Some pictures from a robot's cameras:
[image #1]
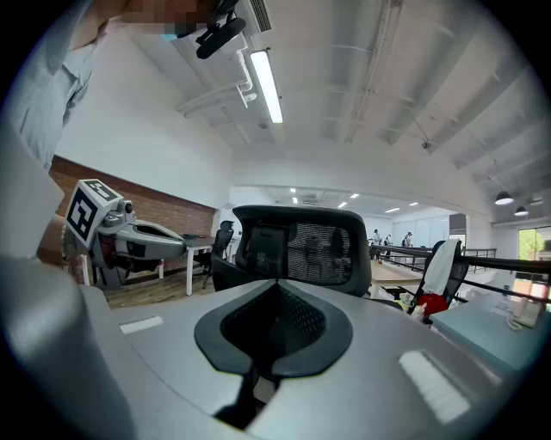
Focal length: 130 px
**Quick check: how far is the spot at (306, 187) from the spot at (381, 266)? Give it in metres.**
2.42

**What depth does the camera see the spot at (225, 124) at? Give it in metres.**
2.63

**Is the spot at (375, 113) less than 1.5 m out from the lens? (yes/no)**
no

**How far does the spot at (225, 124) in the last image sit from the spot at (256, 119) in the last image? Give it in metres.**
0.80

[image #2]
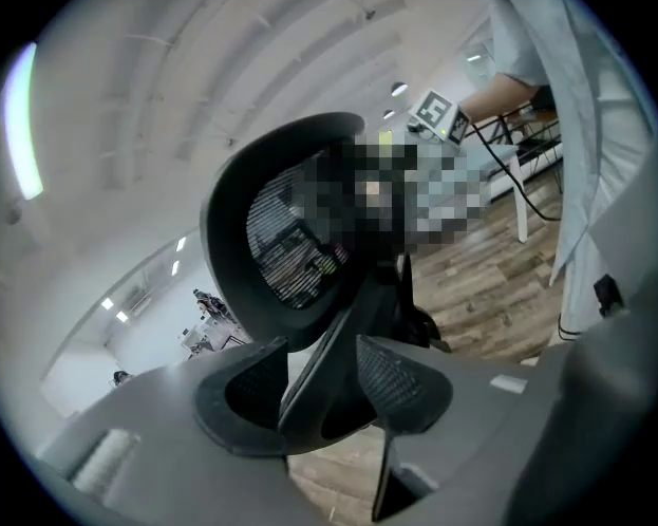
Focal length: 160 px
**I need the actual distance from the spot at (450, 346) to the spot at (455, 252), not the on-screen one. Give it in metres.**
0.90

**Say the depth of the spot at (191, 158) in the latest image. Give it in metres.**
2.31

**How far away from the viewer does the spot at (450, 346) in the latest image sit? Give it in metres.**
0.80

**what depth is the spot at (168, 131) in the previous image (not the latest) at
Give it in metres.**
1.74

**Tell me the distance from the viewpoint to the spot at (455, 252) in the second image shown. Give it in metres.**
1.28

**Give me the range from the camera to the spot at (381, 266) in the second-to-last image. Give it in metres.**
1.50

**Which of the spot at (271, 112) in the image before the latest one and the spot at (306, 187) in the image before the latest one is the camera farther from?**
spot at (306, 187) in the image before the latest one

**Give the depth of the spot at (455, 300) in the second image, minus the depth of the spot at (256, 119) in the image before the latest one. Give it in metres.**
-1.49

